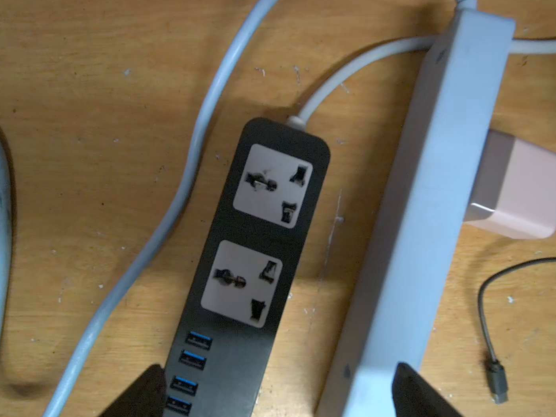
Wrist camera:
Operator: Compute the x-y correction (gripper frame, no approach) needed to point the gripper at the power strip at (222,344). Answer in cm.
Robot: left: 2.5 cm, down: 2.2 cm
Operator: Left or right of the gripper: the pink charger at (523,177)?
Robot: right
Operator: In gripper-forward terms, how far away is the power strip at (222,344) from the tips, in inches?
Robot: approximately 1.3 in
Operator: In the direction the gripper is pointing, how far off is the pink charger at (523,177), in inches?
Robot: approximately 2.5 in
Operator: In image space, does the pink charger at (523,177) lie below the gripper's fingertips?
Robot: no
